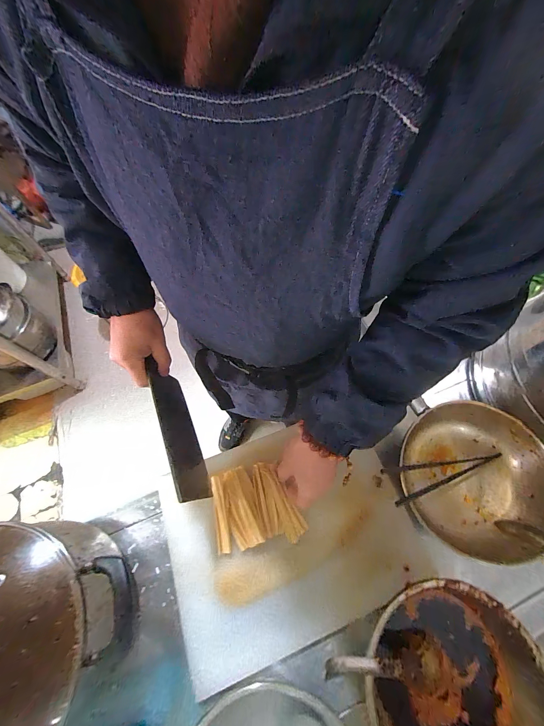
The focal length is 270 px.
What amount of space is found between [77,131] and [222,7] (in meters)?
0.15

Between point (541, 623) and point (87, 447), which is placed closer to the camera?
point (541, 623)

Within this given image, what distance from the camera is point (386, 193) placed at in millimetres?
168

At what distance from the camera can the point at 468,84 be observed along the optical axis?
123 mm

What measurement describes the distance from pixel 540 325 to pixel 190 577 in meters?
0.65

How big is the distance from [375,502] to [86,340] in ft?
5.97

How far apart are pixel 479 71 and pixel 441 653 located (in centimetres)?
57.2

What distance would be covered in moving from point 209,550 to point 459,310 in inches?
18.28

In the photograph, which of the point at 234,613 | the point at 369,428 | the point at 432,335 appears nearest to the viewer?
the point at 432,335

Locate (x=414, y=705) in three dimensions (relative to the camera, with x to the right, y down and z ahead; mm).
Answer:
(180, 432, 341)

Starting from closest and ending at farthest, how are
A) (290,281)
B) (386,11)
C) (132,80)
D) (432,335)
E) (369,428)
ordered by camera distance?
(386,11) < (132,80) < (290,281) < (432,335) < (369,428)

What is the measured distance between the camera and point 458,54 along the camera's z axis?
4.62 inches

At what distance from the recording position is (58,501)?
1243 millimetres

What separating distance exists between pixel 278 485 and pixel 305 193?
419 mm

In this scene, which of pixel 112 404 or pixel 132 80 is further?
pixel 112 404

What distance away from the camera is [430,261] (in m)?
0.21

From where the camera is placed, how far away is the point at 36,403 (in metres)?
1.47

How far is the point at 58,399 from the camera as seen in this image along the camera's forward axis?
4.864 feet

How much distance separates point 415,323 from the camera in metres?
0.30

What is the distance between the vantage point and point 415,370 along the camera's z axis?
0.32 meters

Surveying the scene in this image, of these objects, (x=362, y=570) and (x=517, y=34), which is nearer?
(x=517, y=34)

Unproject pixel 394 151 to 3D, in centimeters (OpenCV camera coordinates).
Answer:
(6.7, -11.6, 14.9)

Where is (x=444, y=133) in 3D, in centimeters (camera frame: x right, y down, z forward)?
(8.8, -11.8, 13.9)
